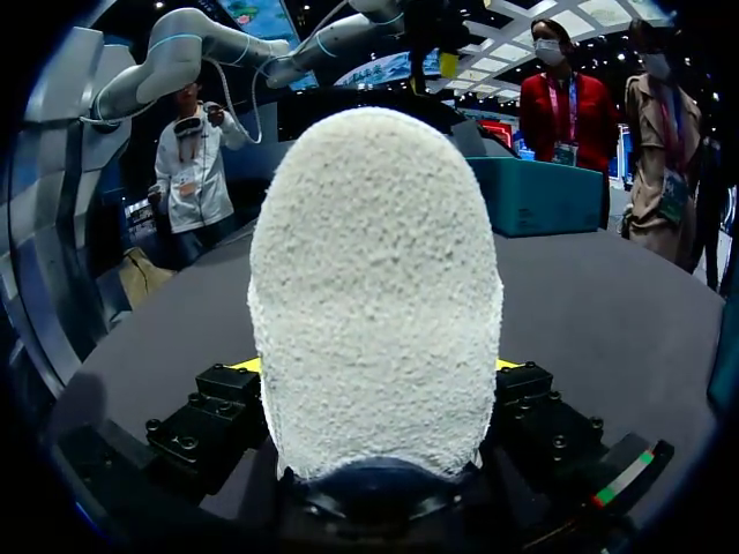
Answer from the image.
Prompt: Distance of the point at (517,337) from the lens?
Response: I'd estimate 162 mm.

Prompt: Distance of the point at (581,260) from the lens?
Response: I'd estimate 273 mm.

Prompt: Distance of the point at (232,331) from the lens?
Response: I'd estimate 194 mm.

